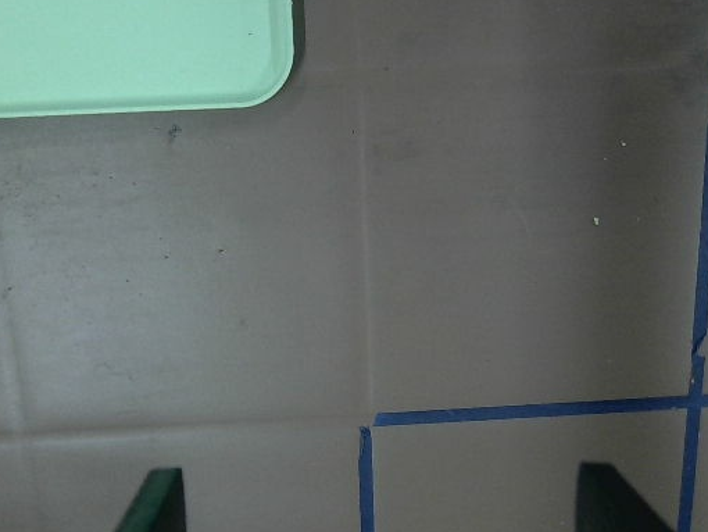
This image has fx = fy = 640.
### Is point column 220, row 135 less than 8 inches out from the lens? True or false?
False.

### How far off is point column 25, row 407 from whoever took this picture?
Its depth is about 17.4 inches.

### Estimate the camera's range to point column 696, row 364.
Maybe 18.4 inches.

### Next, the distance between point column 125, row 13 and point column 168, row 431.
My estimate is 11.0 inches.

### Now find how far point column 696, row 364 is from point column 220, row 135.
I get 14.5 inches.

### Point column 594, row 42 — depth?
Somewhere near 16.2 inches.

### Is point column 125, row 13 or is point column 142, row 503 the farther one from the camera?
Point column 125, row 13 sits farther back.

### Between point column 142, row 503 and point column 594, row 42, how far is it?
It comes to 15.4 inches.

